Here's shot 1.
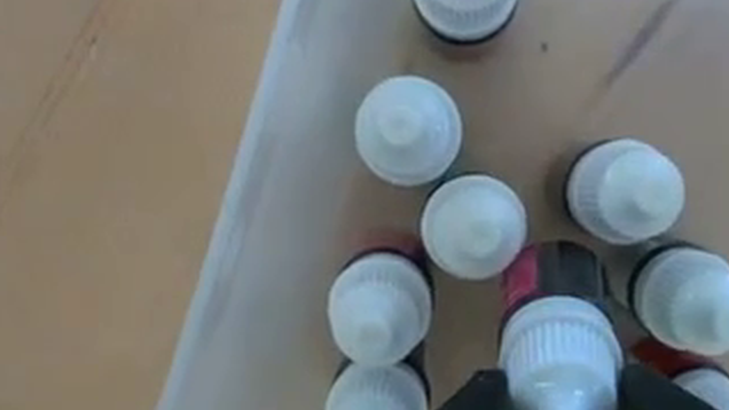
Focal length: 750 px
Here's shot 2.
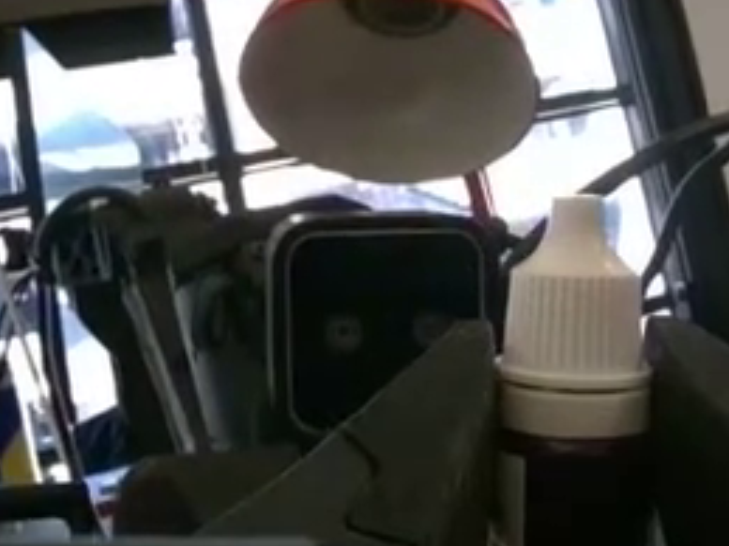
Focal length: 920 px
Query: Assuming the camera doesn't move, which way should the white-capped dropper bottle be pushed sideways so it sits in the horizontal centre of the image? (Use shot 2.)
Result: left
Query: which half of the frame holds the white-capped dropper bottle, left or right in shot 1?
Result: right
